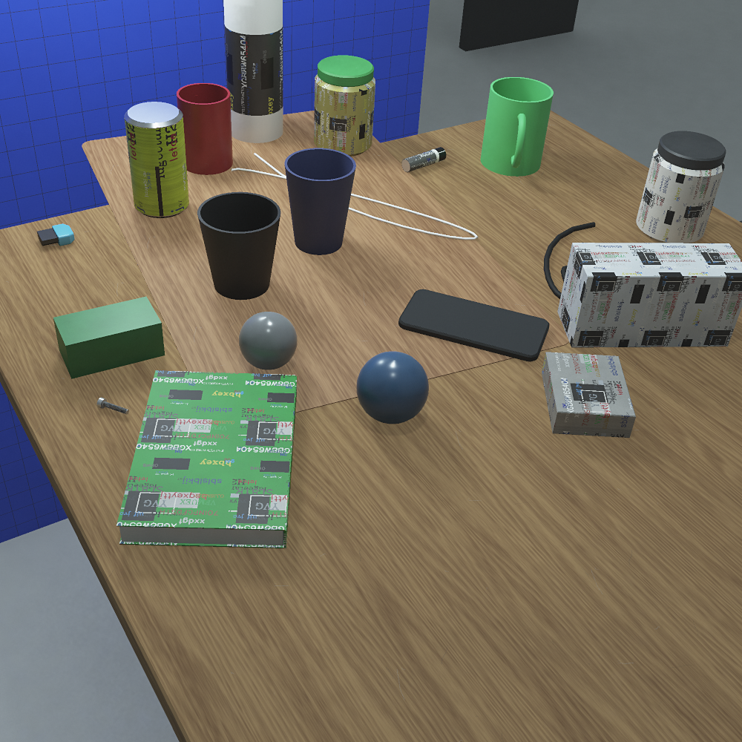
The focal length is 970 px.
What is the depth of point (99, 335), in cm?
91.4
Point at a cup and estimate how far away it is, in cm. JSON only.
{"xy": [319, 197], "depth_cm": 106.0}
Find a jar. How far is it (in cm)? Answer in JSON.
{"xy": [344, 104], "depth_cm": 126.2}
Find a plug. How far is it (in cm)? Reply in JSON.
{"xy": [56, 235], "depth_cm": 110.1}
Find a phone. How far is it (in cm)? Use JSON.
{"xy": [475, 324], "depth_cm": 101.3}
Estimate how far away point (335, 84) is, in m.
1.251
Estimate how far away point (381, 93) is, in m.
1.728
